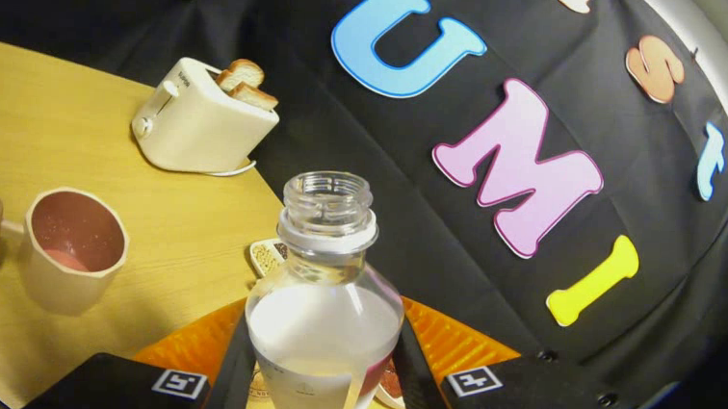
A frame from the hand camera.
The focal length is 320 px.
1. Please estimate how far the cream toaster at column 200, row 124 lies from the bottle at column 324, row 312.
384 millimeters
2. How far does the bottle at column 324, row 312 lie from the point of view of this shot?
104 millimeters
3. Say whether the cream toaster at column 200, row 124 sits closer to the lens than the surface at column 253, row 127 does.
yep
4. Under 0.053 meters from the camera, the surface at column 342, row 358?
nope
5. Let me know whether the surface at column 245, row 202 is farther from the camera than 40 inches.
nope
